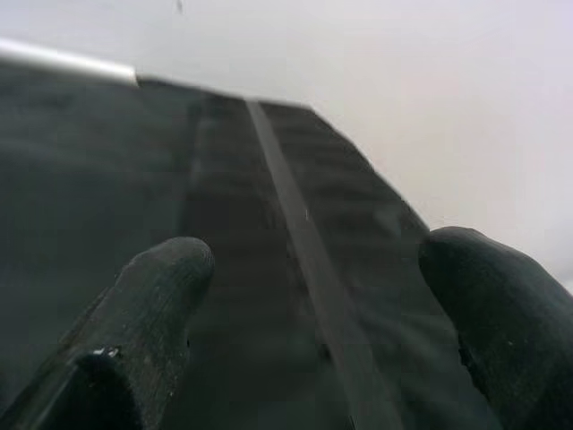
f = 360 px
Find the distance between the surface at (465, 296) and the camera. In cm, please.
Close to 7.9 cm.

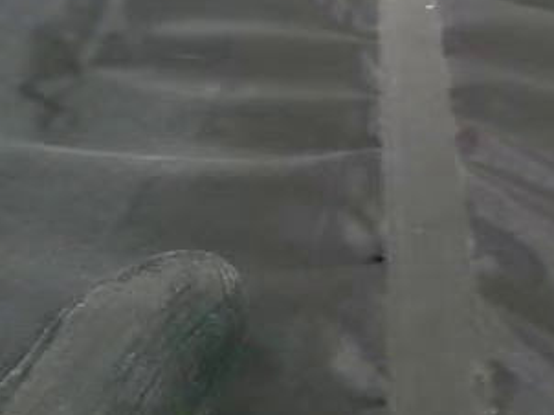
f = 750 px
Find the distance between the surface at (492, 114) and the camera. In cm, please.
Close to 18.1 cm.

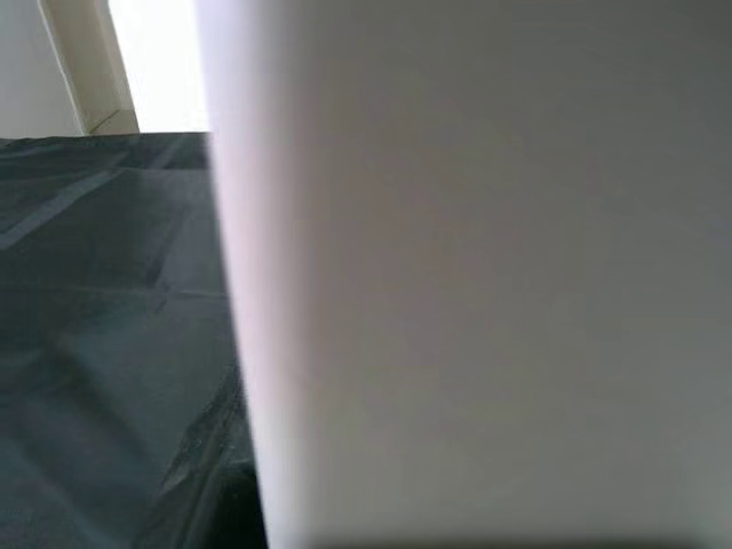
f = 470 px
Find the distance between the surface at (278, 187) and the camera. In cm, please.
Close to 4.9 cm.

